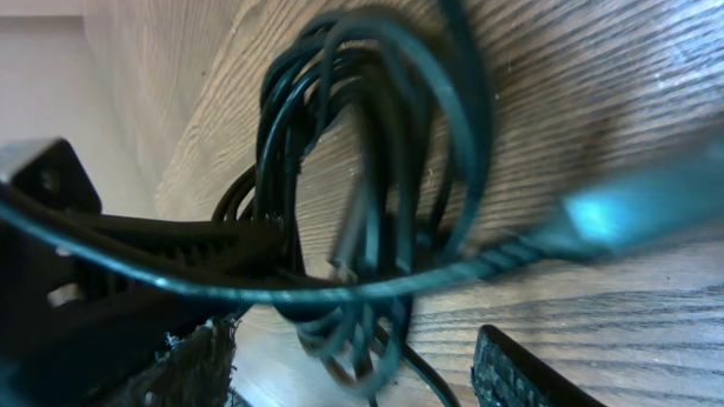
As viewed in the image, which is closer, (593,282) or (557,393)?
(557,393)

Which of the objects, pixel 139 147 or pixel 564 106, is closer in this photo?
pixel 564 106

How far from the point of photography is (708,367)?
0.335 ft

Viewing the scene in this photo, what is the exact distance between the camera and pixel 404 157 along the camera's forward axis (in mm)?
132

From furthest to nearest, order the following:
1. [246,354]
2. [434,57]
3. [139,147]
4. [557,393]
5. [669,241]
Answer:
[139,147]
[246,354]
[434,57]
[669,241]
[557,393]

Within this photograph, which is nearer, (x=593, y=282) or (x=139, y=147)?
(x=593, y=282)

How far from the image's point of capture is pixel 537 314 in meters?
0.139

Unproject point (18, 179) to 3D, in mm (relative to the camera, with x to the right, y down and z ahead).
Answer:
(-128, -9, 140)

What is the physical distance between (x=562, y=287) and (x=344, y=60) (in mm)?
112

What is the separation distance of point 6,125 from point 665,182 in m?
0.962

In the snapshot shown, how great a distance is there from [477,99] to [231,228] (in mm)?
93

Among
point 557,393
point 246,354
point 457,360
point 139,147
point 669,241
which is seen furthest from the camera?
point 139,147

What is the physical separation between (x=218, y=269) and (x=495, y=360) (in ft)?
0.258

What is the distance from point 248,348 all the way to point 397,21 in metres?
0.504

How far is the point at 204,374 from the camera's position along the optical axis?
75 mm

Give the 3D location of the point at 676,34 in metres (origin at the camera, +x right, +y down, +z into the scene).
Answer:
(0.070, -0.038, 0.085)

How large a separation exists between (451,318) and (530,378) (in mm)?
111

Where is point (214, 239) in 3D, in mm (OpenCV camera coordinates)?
(-48, 12, 125)

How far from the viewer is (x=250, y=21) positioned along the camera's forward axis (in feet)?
0.755

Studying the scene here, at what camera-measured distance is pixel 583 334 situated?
12.7 centimetres

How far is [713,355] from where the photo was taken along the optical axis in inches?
3.94

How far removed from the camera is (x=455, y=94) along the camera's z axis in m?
0.124

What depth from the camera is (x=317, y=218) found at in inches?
9.63
